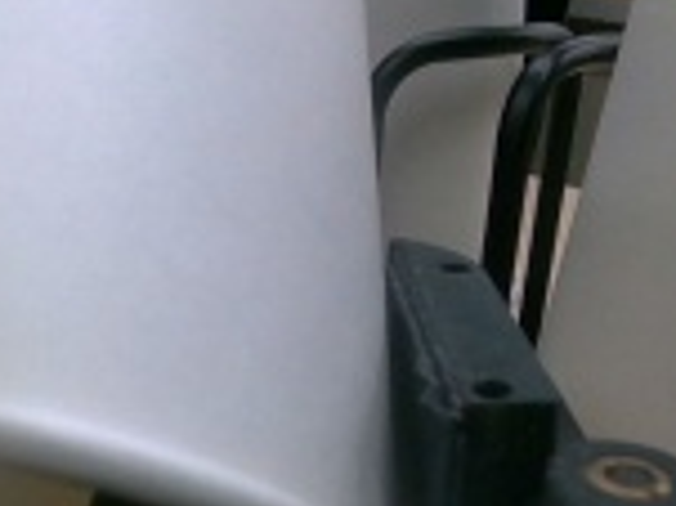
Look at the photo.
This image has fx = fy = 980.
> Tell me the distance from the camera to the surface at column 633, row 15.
17.4 centimeters
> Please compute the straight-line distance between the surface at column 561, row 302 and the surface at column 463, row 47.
5.8 centimeters
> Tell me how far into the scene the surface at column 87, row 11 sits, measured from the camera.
7.5 centimeters
